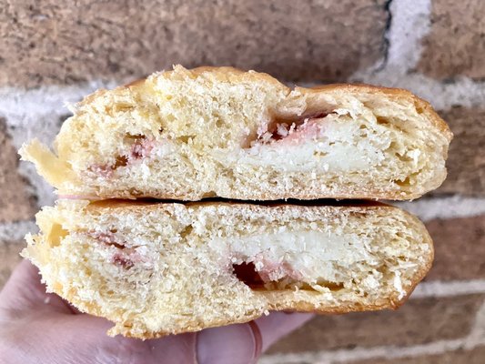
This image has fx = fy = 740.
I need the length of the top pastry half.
11.0 cm
